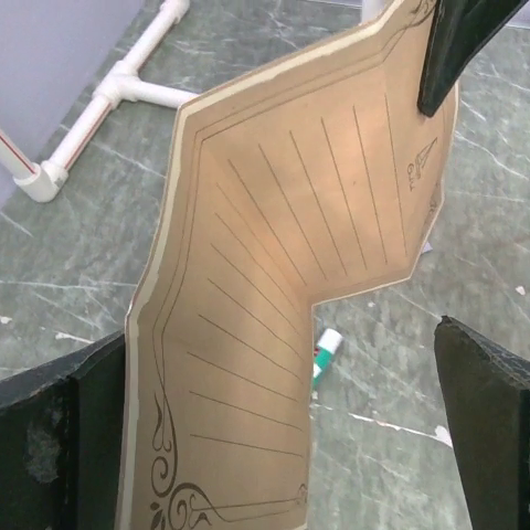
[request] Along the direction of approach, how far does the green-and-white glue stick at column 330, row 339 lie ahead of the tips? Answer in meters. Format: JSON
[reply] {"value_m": 0.165}
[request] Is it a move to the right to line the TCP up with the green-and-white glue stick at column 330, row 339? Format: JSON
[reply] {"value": true}
